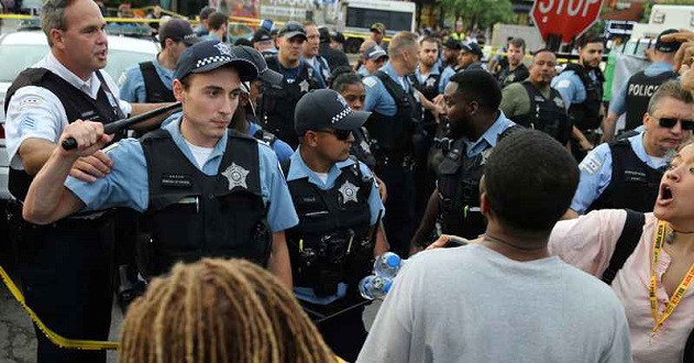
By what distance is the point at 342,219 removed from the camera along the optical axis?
2.91m

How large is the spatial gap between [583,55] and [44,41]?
231 inches

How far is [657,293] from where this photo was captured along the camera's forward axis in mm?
2010

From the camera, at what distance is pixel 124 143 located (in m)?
2.34

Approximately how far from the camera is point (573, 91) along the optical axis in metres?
6.98

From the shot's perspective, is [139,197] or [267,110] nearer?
[139,197]

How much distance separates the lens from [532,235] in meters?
1.52

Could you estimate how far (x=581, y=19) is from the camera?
591 cm

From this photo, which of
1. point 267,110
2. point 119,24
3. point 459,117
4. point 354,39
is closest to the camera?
point 459,117

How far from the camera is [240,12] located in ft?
98.6

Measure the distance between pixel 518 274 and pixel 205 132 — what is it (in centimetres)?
136

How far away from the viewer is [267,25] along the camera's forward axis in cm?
973

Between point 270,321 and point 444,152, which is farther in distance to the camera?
point 444,152

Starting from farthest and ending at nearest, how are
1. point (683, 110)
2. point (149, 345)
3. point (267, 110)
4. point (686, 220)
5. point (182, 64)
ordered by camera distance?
point (267, 110)
point (683, 110)
point (182, 64)
point (686, 220)
point (149, 345)

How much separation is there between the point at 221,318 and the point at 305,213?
6.05ft

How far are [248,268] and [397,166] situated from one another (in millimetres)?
4527

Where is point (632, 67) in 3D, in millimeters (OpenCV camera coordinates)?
(4110, -1636, 9117)

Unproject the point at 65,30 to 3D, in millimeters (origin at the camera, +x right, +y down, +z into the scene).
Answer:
(-1276, -685, 2875)

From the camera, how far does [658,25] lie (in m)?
12.7

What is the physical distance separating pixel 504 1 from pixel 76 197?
156ft

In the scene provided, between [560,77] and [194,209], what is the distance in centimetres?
581

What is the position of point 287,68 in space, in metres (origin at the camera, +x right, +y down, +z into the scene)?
(-0.61, -1.15, 6.49)

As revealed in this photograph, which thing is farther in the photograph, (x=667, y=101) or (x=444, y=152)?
(x=444, y=152)
